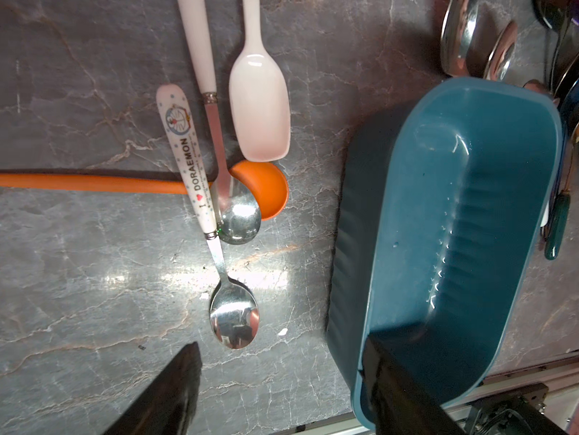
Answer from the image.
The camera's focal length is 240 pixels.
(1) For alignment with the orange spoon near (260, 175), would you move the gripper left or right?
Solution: Left for the orange spoon near (260, 175).
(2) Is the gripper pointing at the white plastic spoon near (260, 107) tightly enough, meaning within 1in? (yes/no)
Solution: no
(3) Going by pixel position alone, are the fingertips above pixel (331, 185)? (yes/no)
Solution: No.
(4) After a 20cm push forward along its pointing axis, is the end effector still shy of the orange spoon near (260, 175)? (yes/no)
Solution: no
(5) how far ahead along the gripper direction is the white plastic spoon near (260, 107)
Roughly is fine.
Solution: I'd say 0.10m.
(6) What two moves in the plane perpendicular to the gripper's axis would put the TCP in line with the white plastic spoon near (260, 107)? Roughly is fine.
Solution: Move the gripper 0.01m to the left and 0.08m up.
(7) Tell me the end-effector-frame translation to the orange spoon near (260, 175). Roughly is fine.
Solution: In the end effector's frame, the offset from the fingertips to the orange spoon near (260, 175) is 0.02m to the left, 0.04m up and 0.10m forward.
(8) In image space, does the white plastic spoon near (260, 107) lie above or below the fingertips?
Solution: The white plastic spoon near (260, 107) appears above the fingertips in the 2D image.
